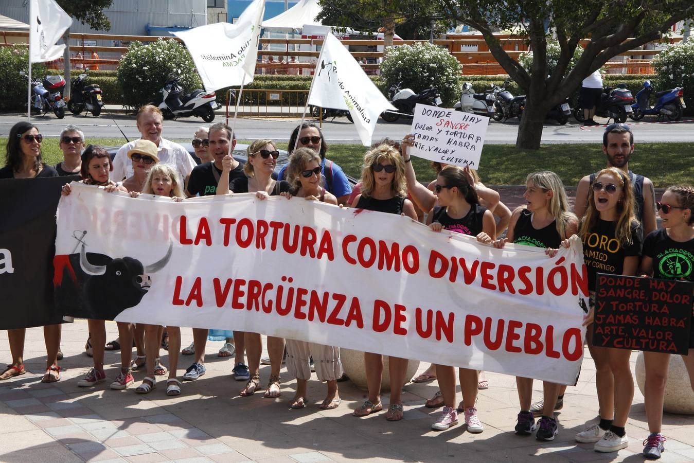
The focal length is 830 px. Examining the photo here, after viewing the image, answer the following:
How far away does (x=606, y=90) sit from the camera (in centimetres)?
2595

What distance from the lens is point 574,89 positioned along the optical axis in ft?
56.3

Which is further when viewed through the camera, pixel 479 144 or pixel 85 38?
pixel 85 38

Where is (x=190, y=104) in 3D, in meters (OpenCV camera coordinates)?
(-4.64, -3.77, 24.52)

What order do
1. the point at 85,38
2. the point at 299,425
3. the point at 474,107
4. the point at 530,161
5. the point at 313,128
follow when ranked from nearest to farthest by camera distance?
the point at 299,425 < the point at 313,128 < the point at 530,161 < the point at 474,107 < the point at 85,38

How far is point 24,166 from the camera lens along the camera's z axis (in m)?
6.41

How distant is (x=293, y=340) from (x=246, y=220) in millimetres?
921

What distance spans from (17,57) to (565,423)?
2418 cm

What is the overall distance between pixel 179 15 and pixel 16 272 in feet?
192

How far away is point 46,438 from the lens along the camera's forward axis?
200 inches

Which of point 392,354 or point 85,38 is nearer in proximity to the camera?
point 392,354

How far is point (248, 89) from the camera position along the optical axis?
29.8 meters

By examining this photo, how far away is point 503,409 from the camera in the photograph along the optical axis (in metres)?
5.92

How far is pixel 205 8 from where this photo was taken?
202 feet

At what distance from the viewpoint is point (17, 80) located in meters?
25.8

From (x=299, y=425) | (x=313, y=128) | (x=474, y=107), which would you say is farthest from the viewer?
(x=474, y=107)

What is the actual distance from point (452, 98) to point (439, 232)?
2305cm

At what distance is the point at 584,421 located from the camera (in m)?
5.70

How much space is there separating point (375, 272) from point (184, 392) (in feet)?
5.63

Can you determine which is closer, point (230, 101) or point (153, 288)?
point (153, 288)

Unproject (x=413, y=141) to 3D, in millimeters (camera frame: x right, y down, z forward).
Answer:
(527, -717, 6578)

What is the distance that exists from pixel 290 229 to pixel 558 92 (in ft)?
42.1

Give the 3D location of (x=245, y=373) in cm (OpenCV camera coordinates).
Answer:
(-79, 111, 645)
